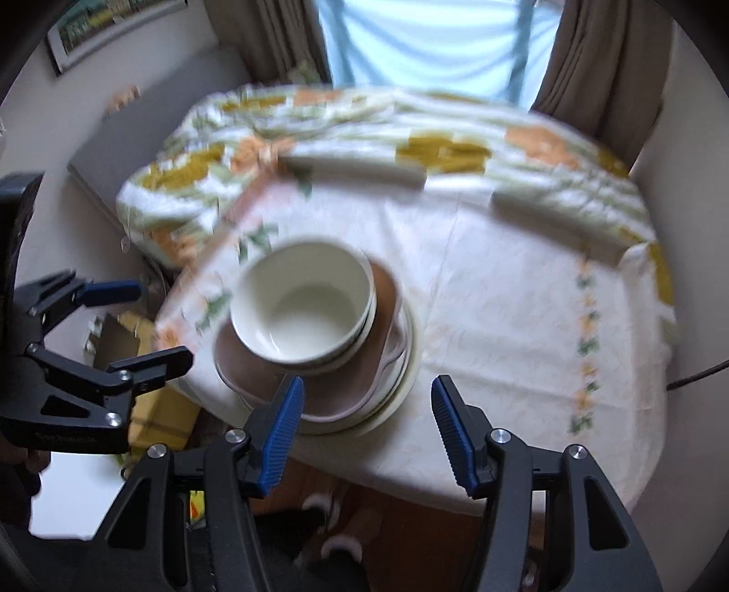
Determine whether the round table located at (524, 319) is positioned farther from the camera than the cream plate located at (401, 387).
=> Yes
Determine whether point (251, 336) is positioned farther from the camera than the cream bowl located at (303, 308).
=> No
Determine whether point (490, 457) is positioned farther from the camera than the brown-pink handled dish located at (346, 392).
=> No
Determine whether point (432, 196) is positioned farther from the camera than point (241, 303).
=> Yes
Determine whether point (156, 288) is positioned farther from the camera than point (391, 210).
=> Yes
